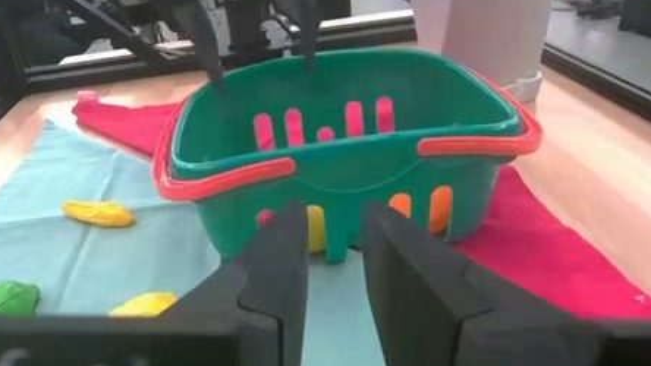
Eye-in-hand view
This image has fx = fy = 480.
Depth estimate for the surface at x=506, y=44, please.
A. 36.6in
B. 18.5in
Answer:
B. 18.5in
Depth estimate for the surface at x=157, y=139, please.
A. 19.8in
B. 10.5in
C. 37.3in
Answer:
A. 19.8in
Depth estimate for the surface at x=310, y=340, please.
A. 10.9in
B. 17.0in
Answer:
A. 10.9in
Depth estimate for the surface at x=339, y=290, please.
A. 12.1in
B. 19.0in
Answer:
A. 12.1in
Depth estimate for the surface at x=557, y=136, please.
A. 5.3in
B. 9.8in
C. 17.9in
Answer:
C. 17.9in
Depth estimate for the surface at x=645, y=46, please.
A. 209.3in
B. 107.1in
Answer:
B. 107.1in
